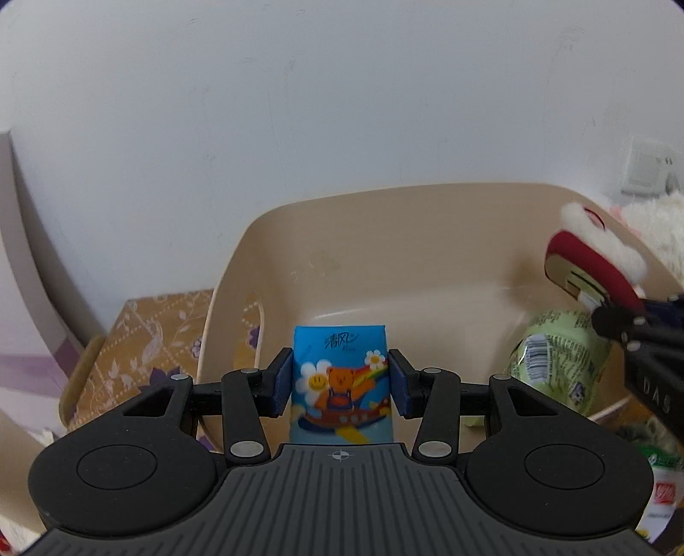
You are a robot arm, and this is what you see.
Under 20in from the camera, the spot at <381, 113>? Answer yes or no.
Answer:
yes
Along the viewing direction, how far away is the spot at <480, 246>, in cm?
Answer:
It's 27.6cm away.
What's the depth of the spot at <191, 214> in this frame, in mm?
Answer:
About 303mm.
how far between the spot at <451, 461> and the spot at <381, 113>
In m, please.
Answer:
0.275m or so.
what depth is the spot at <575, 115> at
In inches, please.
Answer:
Approximately 9.9in.
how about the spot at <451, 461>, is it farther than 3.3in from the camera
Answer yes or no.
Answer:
no
